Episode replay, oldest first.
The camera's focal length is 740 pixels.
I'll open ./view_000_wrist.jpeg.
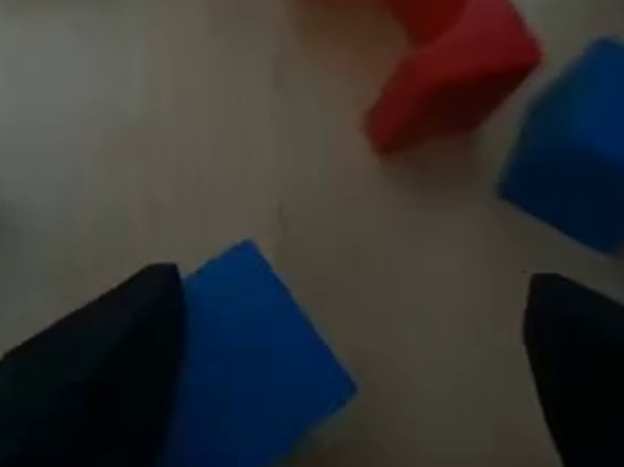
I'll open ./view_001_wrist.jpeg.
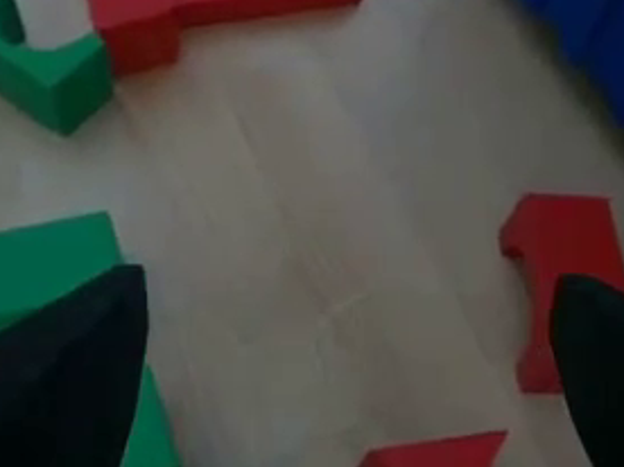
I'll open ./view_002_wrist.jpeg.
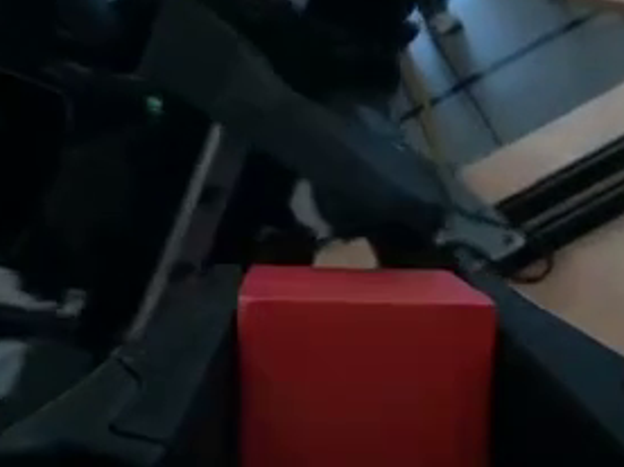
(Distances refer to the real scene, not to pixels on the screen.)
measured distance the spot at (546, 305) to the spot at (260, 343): 51 centimeters
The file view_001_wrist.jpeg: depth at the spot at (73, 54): 27 centimeters
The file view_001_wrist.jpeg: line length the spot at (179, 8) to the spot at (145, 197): 9 centimeters
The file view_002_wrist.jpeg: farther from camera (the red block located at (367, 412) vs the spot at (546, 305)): the spot at (546, 305)
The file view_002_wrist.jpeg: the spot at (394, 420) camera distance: 9 centimeters
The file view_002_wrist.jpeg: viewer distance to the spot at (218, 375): 8 centimeters
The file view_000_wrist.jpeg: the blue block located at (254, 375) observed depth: 11 centimeters
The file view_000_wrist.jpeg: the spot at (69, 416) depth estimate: 7 centimeters
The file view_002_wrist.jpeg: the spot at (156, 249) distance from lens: 18 centimeters
